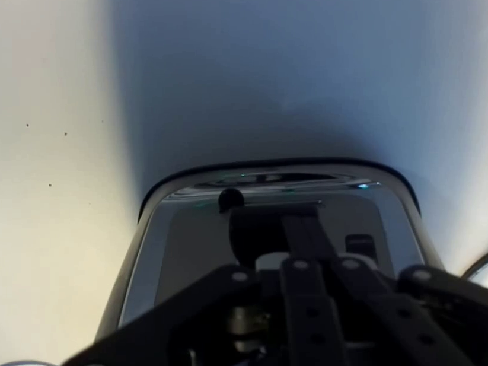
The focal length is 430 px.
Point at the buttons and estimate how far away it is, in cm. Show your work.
Location: (360, 244)
Endpoints: (345, 238), (376, 250)
Span in pixels = √((376 - 345)² + (250 - 238)²) = 33 px
Actual span ≈ 1.3 cm
Depth = focal length × actual span / span in pixels = 430 × 1.3 / 33 = 16.9 cm
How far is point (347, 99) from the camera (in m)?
0.249
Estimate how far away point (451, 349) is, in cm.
8.6
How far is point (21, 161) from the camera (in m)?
0.291
